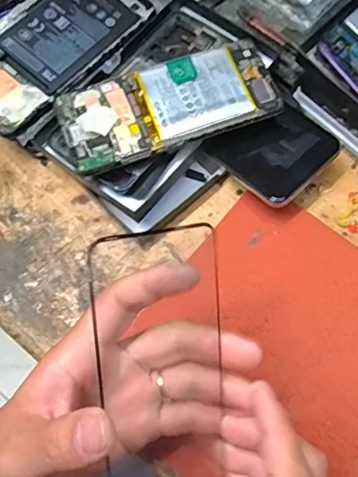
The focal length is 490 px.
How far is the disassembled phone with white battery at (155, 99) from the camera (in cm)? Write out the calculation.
Endpoints: (63, 144), (270, 75)
Real size ≈ 15.8 cm
Size in the image = √((270 - 63)² + (144 - 75)²) = 218 px
Depth = focal length · real size / size in the image = 490 · 15.8 / 218 = 35.5 cm
